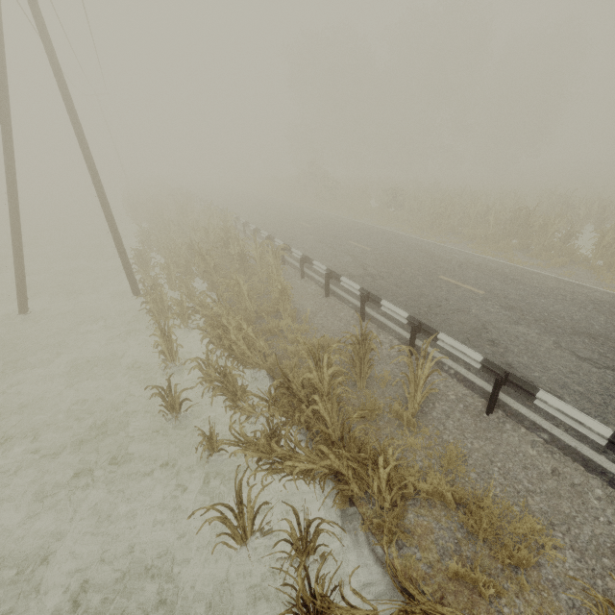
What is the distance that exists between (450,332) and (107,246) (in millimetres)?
21839

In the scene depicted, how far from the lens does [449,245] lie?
1544 cm

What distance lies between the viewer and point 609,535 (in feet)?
13.1

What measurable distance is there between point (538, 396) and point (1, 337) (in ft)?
50.6

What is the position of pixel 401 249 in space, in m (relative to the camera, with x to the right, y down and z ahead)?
(4.38, -2.72, 14.38)

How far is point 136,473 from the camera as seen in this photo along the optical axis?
5969mm

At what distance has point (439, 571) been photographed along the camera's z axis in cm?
379

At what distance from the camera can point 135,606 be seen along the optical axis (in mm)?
4195

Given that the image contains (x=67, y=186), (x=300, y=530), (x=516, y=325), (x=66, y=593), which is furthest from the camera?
(x=67, y=186)

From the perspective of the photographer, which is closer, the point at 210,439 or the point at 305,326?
the point at 210,439

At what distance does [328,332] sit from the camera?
874 cm

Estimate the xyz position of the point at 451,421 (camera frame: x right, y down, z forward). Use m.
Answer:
(2.69, 2.13, 5.76)

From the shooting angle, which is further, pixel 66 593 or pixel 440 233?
pixel 440 233

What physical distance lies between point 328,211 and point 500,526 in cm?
2342

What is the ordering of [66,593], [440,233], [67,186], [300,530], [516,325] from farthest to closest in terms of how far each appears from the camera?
[67,186] > [440,233] > [516,325] > [66,593] > [300,530]

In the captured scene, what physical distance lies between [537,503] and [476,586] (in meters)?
1.60

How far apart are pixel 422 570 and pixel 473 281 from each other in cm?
919

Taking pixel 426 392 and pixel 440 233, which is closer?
pixel 426 392

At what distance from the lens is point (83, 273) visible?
52.6ft
